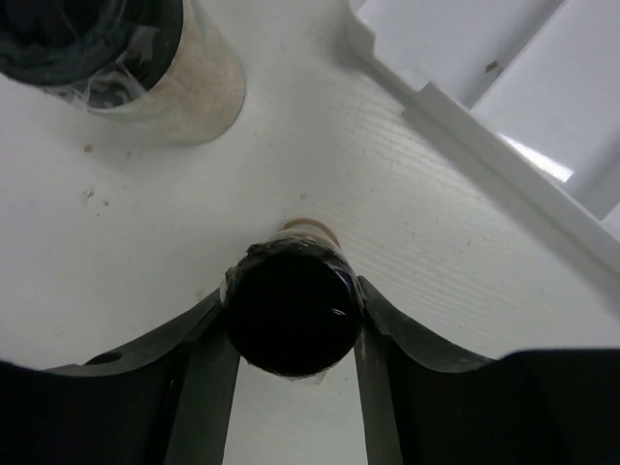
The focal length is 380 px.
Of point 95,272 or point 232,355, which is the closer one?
point 232,355

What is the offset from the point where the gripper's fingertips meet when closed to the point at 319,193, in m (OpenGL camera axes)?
(0.009, 0.043, -0.067)

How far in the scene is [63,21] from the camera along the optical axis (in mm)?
105

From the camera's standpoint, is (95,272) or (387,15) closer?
(387,15)

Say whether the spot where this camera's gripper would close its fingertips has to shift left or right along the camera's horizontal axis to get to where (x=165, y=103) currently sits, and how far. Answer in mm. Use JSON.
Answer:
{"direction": "left", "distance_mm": 52}

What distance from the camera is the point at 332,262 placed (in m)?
0.105

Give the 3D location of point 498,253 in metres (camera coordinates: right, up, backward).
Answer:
(0.105, -0.010, -0.214)

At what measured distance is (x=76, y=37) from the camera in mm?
107

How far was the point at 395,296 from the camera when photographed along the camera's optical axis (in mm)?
219

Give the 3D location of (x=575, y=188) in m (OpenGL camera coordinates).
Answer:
(0.144, 0.026, -0.206)

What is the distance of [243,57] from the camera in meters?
0.211

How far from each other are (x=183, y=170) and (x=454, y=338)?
18.3 cm

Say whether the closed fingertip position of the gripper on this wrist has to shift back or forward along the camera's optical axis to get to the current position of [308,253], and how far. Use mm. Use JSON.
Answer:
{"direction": "back", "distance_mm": 45}

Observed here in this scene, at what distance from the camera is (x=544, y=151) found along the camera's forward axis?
20.6 centimetres

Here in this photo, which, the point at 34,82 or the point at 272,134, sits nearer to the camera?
the point at 34,82

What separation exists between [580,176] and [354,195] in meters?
0.123

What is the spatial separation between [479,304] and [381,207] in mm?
79

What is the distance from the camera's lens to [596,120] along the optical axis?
20.2 cm

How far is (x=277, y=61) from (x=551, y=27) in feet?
0.480

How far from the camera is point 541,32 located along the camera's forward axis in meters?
0.193

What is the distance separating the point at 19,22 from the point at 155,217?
0.128 metres

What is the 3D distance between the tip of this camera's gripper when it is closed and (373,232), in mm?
81

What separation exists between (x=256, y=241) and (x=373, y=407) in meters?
0.138

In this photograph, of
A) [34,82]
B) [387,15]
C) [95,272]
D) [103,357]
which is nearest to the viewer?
[103,357]

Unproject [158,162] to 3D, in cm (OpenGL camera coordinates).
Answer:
(-8.8, 4.2, -21.9)

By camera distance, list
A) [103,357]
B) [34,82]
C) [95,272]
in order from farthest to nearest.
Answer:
[95,272], [34,82], [103,357]

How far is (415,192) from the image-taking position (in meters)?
0.213
